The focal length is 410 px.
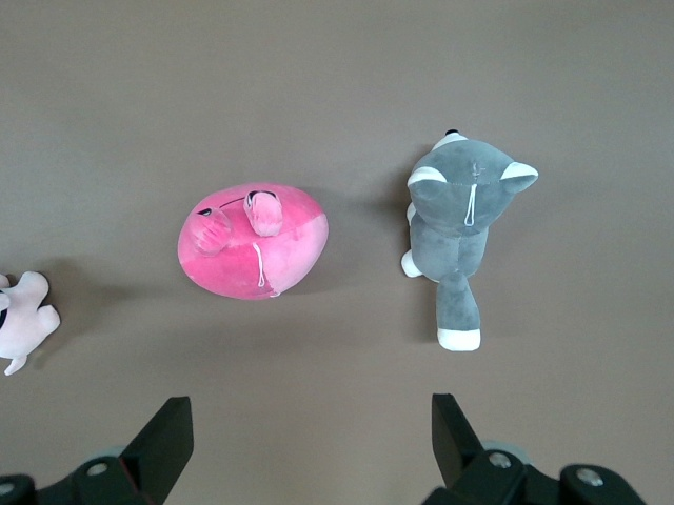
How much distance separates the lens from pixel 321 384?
62.4 centimetres

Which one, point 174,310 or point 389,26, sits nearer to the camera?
point 389,26

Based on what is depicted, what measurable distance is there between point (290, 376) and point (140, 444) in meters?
0.525

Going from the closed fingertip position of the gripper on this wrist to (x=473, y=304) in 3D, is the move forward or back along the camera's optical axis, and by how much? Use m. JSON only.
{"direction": "forward", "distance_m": 0.347}

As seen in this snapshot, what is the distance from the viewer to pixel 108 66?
574 mm

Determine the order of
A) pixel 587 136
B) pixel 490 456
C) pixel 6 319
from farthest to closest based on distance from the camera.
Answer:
pixel 587 136
pixel 6 319
pixel 490 456

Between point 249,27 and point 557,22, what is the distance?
0.434 m

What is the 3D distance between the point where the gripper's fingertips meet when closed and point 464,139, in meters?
0.416

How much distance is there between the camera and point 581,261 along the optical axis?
0.604 m

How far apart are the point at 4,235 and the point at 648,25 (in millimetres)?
976

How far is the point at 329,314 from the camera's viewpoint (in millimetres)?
613

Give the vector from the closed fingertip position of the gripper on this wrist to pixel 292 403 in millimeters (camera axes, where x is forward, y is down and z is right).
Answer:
(463, 171, -62)

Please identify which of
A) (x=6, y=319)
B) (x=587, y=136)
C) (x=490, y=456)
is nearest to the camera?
(x=490, y=456)

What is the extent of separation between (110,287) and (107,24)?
376 millimetres

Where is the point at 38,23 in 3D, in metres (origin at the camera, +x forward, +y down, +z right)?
(0.568, -0.324, -0.422)

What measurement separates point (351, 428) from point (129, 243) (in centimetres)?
43.9

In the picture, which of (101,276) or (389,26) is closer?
(389,26)

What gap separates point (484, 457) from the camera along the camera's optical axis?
0.352 feet

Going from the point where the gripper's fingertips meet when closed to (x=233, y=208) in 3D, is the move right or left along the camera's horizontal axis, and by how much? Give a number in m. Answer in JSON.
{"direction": "left", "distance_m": 0.103}

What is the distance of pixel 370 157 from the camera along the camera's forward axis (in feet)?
1.931

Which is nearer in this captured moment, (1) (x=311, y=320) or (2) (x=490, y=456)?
(2) (x=490, y=456)

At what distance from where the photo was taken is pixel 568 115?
1.909 ft

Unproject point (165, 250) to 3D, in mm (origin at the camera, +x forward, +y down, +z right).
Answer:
(602, -5, -257)

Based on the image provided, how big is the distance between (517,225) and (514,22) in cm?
28.7

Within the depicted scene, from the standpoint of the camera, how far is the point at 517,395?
625mm

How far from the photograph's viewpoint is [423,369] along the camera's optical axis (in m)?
0.622

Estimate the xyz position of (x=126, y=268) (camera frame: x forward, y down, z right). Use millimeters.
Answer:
(605, 22, -317)
